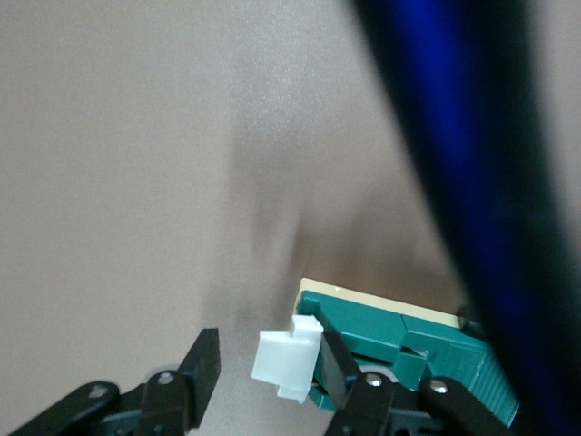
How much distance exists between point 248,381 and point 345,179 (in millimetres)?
132

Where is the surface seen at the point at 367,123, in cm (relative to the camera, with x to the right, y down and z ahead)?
(3.8, -4.9, 17.7)

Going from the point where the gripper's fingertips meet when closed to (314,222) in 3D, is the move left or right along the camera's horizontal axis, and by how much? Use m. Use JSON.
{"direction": "right", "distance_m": 0.023}

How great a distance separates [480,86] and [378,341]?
13.0 centimetres

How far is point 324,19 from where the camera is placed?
169 mm

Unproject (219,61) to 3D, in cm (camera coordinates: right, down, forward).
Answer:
(-3.7, -8.0, 17.7)

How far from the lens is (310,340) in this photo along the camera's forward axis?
0.147m

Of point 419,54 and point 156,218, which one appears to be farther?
point 156,218

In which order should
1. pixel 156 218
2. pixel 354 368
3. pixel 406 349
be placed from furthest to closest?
pixel 156 218 → pixel 406 349 → pixel 354 368

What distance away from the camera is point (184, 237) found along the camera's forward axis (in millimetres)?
196

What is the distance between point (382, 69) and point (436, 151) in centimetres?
4.9

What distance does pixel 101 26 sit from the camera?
178 millimetres

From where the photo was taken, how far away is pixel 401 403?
105 millimetres

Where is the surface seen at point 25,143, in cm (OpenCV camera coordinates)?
(-14.9, -4.2, 19.5)

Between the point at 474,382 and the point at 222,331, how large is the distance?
5.28 inches

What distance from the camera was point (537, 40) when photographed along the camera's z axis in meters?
0.164

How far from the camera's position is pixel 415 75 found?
6.71 inches

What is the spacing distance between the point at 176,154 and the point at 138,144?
22 mm

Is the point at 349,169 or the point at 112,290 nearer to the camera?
the point at 349,169

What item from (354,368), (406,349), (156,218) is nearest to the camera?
(354,368)

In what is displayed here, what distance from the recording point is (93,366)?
21.5cm

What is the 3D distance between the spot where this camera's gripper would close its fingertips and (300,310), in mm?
22

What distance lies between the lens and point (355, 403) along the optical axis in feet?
0.318

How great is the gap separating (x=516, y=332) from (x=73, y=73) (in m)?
0.274

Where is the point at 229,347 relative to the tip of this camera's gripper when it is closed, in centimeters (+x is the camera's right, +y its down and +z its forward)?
(-2.6, 1.5, 4.2)

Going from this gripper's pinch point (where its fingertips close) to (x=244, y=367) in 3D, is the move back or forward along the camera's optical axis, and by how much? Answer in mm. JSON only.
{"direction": "forward", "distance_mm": 44}
